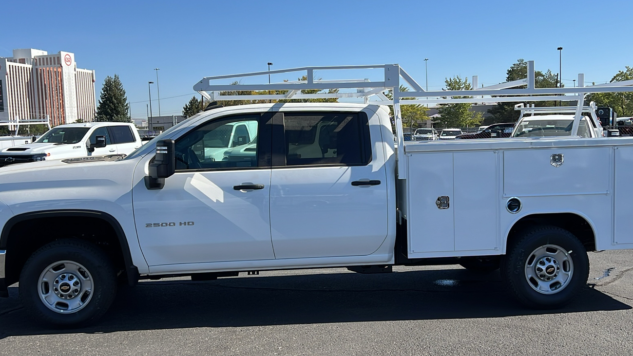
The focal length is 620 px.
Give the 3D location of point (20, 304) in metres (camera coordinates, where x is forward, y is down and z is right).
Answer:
(6.23, 1.28, -3.00)

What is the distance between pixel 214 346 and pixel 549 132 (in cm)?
992

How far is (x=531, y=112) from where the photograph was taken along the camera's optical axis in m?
10.3

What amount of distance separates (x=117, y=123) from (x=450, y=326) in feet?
45.3

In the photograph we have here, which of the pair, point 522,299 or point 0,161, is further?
point 0,161

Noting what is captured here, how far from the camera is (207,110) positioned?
18.5ft

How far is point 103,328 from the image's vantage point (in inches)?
211

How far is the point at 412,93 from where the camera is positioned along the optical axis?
556 cm

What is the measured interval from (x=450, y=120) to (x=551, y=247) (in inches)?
2162

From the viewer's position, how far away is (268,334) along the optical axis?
5131 millimetres

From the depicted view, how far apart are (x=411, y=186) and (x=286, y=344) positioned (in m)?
1.74

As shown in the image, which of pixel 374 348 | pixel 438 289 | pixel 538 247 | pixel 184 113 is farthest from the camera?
pixel 184 113

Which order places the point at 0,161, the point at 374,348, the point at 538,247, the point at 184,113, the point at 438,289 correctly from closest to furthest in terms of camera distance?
the point at 374,348
the point at 538,247
the point at 438,289
the point at 0,161
the point at 184,113

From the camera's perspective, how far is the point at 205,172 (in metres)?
5.34

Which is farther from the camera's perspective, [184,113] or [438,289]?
[184,113]

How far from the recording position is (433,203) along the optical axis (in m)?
5.50

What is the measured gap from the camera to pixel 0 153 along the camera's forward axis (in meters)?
15.1

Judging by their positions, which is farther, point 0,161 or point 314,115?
point 0,161

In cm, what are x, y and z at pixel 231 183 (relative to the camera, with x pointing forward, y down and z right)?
(531, 5, -73)

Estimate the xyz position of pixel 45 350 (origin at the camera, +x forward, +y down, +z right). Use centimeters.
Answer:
(483, 136, -214)

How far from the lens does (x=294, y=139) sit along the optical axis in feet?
18.1

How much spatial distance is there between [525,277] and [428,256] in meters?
0.92

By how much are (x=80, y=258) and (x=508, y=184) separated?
3791 mm
